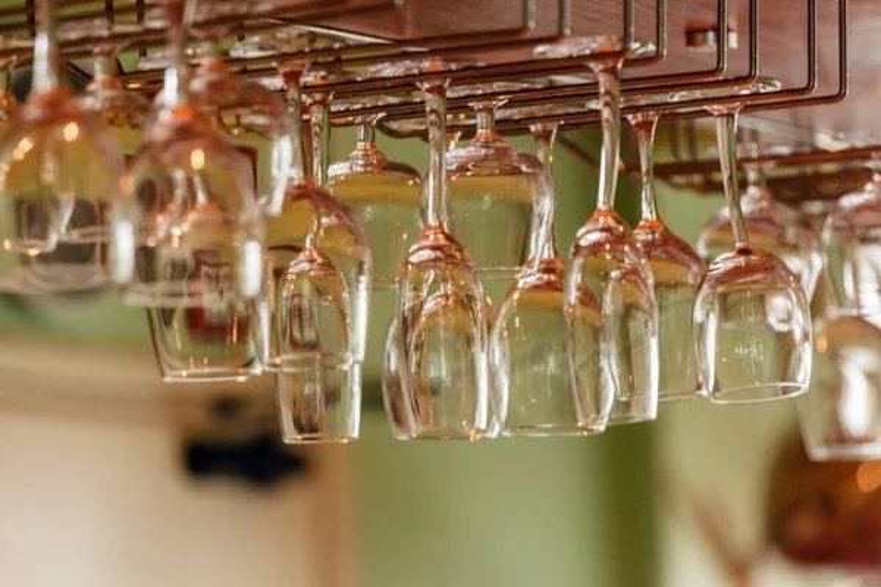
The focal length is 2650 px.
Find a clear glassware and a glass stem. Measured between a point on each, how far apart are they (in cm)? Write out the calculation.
Clear glassware: pixel (610, 275), depth ≈ 148.6 cm
Glass stem: pixel (298, 147), depth ≈ 145.9 cm
Offset across the image ≈ 18.7 cm
Depth offset = 148.6 - 145.9 = 2.7 cm
Distance = √(offset across the image² + depth offset²) = √(18.7² + 2.7²) = 18.9 cm
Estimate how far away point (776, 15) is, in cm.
166.9
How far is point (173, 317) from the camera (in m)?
1.394
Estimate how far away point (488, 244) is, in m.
1.550
